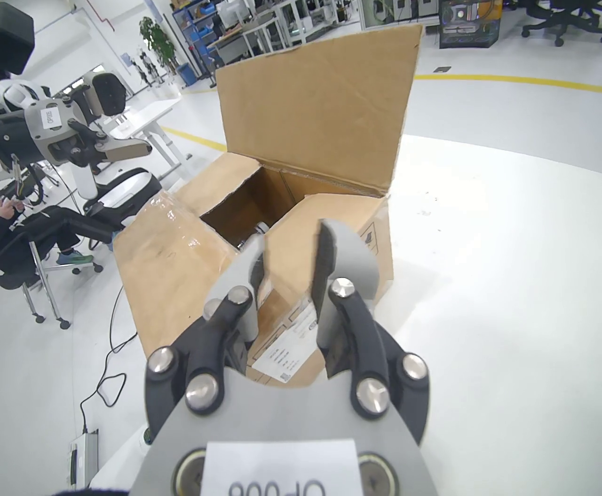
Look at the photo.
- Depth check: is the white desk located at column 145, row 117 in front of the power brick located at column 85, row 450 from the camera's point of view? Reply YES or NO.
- NO
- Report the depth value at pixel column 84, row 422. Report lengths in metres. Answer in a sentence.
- The distance from the camera to pixel column 84, row 422 is 1.027 metres.
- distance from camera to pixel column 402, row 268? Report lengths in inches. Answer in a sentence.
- Relative to the camera, pixel column 402, row 268 sits at a depth of 12.3 inches.
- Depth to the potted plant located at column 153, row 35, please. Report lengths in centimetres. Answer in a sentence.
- Seen from the camera, the potted plant located at column 153, row 35 lies at a depth of 432.0 centimetres.
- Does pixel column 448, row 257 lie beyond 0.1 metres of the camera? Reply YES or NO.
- YES
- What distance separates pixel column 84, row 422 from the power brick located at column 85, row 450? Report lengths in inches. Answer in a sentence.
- The real-world distance between pixel column 84, row 422 and the power brick located at column 85, row 450 is approximately 7.3 inches.
